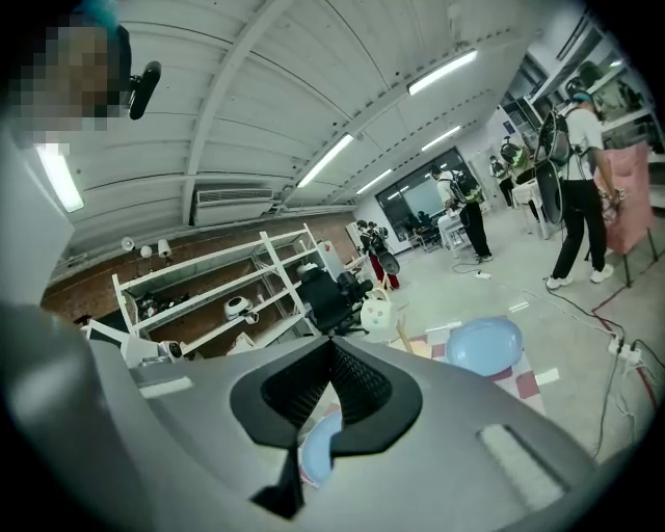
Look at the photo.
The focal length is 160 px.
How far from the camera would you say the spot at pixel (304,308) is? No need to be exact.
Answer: Close to 2.3 m.
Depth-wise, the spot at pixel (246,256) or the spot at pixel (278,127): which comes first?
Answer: That would be the spot at pixel (278,127).
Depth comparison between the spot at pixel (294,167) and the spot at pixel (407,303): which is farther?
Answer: Probably the spot at pixel (294,167).
